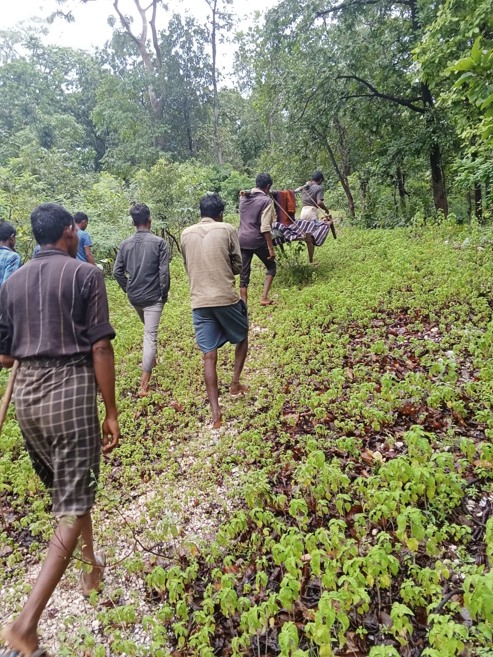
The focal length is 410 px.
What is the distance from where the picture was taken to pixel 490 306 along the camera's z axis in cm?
527

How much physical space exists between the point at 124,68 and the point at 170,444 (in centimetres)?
2757

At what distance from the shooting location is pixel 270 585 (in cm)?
250

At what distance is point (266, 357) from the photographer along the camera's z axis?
5473 mm

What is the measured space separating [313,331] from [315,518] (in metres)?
3.04

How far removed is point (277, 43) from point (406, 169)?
5110 millimetres

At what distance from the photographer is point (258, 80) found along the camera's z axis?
1195 centimetres

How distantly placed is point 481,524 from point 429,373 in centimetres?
172

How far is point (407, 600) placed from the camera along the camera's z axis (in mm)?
2062

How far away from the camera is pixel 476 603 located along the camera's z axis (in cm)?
176

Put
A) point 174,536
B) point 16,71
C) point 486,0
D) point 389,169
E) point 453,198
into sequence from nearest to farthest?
point 174,536
point 486,0
point 389,169
point 453,198
point 16,71

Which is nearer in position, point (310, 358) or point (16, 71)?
point (310, 358)

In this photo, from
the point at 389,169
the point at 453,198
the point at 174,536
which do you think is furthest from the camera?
the point at 453,198

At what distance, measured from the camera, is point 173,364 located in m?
5.83

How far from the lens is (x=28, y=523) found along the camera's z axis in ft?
10.7

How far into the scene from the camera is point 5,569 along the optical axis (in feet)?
9.59

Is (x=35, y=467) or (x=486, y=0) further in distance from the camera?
(x=486, y=0)

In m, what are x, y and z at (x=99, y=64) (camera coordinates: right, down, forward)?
(-9.23, -16.61, 25.80)

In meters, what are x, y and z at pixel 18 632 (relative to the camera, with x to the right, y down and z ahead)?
(-1.08, 1.45, 1.95)

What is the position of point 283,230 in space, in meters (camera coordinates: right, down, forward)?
(0.67, -1.78, 7.43)

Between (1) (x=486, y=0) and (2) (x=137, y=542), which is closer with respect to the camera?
(2) (x=137, y=542)

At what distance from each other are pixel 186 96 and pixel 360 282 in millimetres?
22369

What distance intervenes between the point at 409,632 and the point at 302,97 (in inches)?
452
